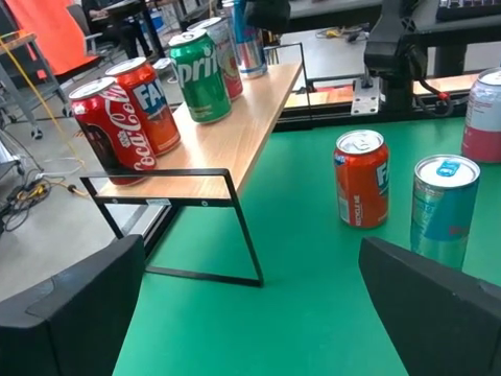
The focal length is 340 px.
In this photo, the way the green soda can at pixel column 201, row 83 must go, left or right, to reach the blue can at pixel column 447, row 173 is right.
Shifting the red cola can at pixel column 104, row 111 onto where the blue can at pixel column 447, row 173 is means going, along the camera's axes, 33.6 centimetres right, 7.0 centimetres down and 5.4 centimetres back.
In this shot, the vertical image direction of the blue can at pixel column 447, row 173 with respect to the green soda can at pixel column 201, row 83 is down.
Against the blue can at pixel column 447, row 173, in depth from the camera, the green soda can at pixel column 201, row 83 is farther.
